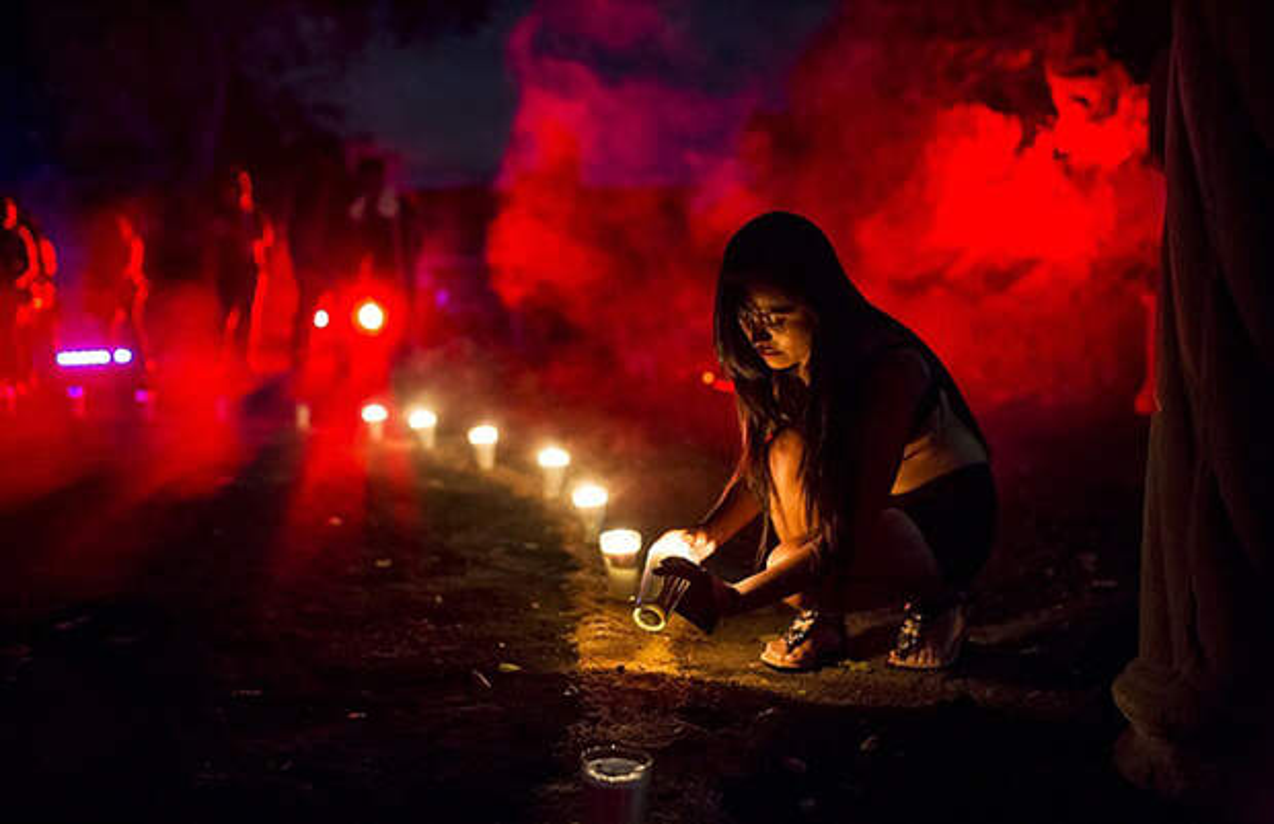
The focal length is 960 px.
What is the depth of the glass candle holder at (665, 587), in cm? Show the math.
Opposite edges: (686, 533), (638, 627)
Actual size ≈ 40.7 cm
Size in pixels = √((686 - 638)² + (627 - 533)²) = 106 px
Depth = focal length × actual size / size in pixels = 960 × 40.7 / 106 = 368.6 cm
